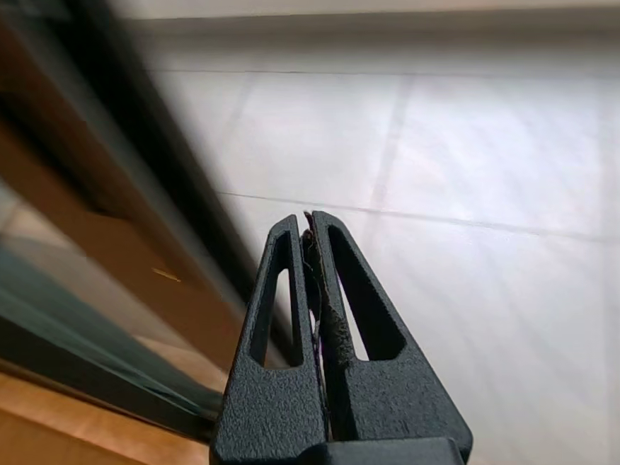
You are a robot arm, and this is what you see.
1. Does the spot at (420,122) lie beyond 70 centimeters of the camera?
yes
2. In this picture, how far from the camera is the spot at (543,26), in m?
roughly 1.744 meters
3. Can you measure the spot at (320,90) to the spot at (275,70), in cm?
roughly 24.8 centimeters
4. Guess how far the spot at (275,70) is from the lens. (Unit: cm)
roughly 192.5 centimeters
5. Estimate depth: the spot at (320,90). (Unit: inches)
roughly 71.5 inches
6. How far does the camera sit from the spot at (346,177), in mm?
roughly 1589 millimeters
